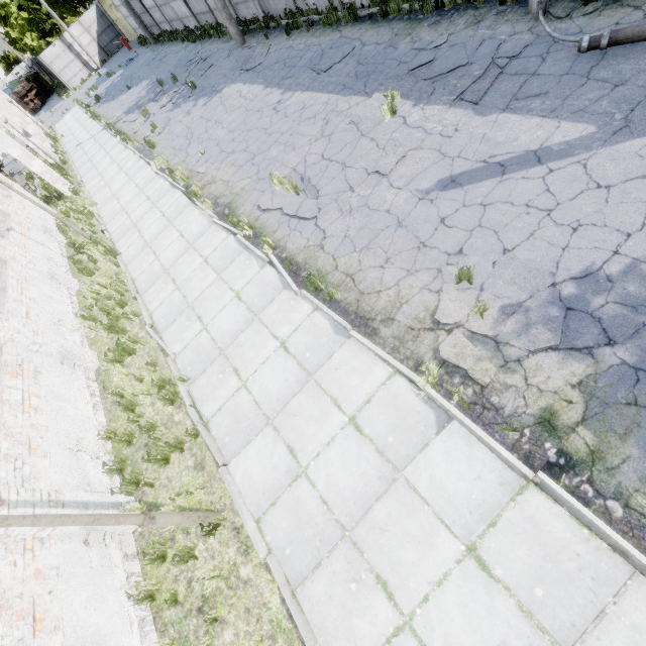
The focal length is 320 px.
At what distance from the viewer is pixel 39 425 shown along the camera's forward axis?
577 centimetres

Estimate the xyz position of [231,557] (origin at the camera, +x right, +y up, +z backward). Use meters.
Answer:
(-1.29, -3.31, -4.55)

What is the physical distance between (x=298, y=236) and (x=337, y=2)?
11.6 meters

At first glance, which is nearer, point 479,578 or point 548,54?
point 479,578

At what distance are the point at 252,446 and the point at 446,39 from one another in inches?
415

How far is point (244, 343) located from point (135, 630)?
4374mm

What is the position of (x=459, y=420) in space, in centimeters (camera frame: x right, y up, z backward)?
(170, -121, -402)

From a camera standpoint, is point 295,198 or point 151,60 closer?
point 295,198

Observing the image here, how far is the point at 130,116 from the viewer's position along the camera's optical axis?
1948cm

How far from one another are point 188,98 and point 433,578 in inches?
805

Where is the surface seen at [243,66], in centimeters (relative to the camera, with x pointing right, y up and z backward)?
(-358, 1162, -1461)

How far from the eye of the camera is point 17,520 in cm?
285

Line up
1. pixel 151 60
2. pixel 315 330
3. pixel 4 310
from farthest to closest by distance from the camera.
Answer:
pixel 151 60, pixel 4 310, pixel 315 330

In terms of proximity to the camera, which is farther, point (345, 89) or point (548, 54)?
point (345, 89)

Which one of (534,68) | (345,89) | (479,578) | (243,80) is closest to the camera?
(479,578)

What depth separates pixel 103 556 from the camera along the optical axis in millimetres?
4801

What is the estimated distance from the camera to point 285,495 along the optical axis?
15.2 feet

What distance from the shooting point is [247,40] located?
16.2 metres

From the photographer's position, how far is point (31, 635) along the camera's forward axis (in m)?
3.56

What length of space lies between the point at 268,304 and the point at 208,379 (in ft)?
6.25

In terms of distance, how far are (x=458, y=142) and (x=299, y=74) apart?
8137 millimetres

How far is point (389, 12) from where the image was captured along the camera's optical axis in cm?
1038

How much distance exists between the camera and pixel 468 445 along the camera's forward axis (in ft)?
12.8
